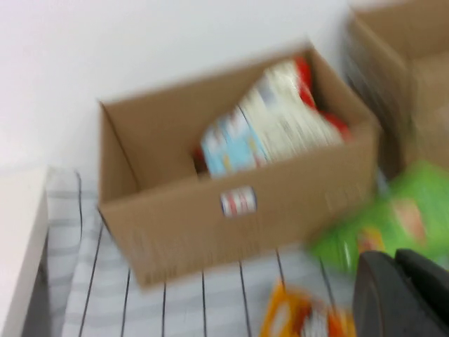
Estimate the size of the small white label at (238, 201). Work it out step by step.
Actual span ≈ 3.8 cm
Edge pixels: (222, 205), (255, 198)
Span in pixels = √((255 - 222)² + (205 - 198)²) = 34 px
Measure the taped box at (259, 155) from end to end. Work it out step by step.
Actual span ≈ 30.8 cm
Edge pixels: (100, 201), (376, 122)
Span in pixels = √((376 - 100)² + (201 - 122)²) = 287 px
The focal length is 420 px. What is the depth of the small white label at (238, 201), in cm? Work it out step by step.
Distance from the camera = focal length × actual span / span in pixels = 420 × 3.8 / 34 = 46.9 cm
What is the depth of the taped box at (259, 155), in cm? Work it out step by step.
Distance from the camera = focal length × actual span / span in pixels = 420 × 30.8 / 287 = 45.1 cm
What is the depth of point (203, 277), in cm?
53.4
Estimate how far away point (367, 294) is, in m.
0.10
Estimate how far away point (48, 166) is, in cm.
65.9
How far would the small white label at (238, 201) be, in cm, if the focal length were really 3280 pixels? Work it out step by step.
Distance from the camera = focal length × actual span / span in pixels = 3280 × 3.8 / 34 = 366.6 cm
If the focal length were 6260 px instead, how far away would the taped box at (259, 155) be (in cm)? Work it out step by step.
Distance from the camera = focal length × actual span / span in pixels = 6260 × 30.8 / 287 = 671.8 cm
